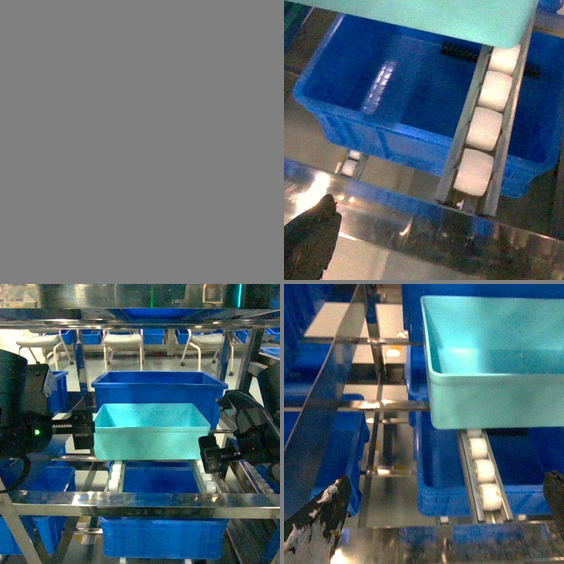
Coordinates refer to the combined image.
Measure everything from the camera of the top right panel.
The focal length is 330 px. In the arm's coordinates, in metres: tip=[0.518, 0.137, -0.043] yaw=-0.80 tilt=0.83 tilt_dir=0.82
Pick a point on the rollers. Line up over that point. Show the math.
Rollers: pixel (484, 127)
Spot straight below the gripper: (467, 219)
Offset right in the picture ≈ 0.014 m
Offset up in the picture ≈ 0.067 m
Picture right, in the arm's axes = (cos(yaw), sin(yaw)) = (cos(-0.80), sin(-0.80)) = (0.697, -0.717)
Picture up, in the arm's axes = (-sin(yaw), cos(yaw)) = (0.717, 0.697)
Move = offset right × picture right + offset up × picture up = 0.014 × (0.697, -0.717) + 0.067 × (0.717, 0.697) = (0.058, 0.037) m
New position = tip + move = (0.518, 0.137) + (0.058, 0.037) = (0.576, 0.174) m
Length of the move = √(0.058² + 0.037²) = 0.069 m
Lined up before moving (within 0.02 m)? 0.069 ≥ 0.02, so no
